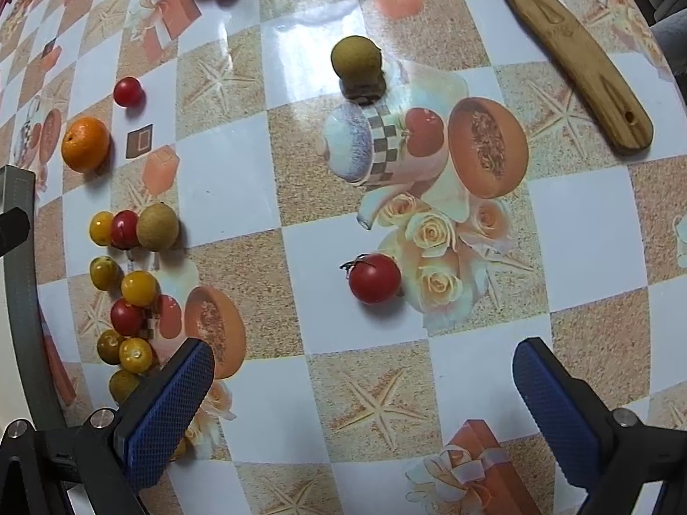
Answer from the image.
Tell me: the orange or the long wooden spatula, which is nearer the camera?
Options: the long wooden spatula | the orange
the long wooden spatula
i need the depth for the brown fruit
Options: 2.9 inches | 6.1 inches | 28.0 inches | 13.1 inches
6.1 inches
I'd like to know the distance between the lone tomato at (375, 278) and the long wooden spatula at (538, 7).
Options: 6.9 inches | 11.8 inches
6.9 inches
